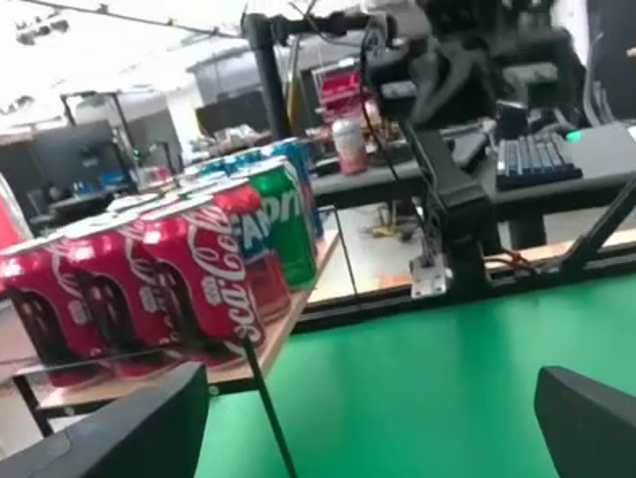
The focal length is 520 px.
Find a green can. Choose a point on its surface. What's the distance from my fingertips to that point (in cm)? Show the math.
Where the fingertips would meet: pixel (374, 386), depth ≈ 11.0 cm
Green can: pixel (273, 178), depth ≈ 48.6 cm
Ahead = object depth − fingertip depth = 48.6 − 11.0 = 37.6 cm
Right of the fingertips ≈ -5.9 cm
Down from the fingertips ≈ -12.8 cm
Distance = √(ahead² + right² + down²) = √(37.6² + (-5.9)² + (-12.8)²) = 40.2 cm
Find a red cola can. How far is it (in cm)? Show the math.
Location: (236, 196)
Edges: (225, 185), (287, 309)
Size in pixels = √((287 − 225)² + (309 − 185)²) = 139 px
Actual size ≈ 11.9 cm
Distance = focal length × actual size / size in pixels = 520 × 11.9 / 139 = 44.5 cm
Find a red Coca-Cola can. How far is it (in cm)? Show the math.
Location: (36, 272)
Edges: (25, 242), (82, 384)
Size in pixels = √((82 − 25)² + (384 − 242)²) = 153 px
Actual size ≈ 12.0 cm
Distance = focal length × actual size / size in pixels = 520 × 12.0 / 153 = 40.8 cm
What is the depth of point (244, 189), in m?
0.433
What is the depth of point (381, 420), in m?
0.541
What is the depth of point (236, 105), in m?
4.992
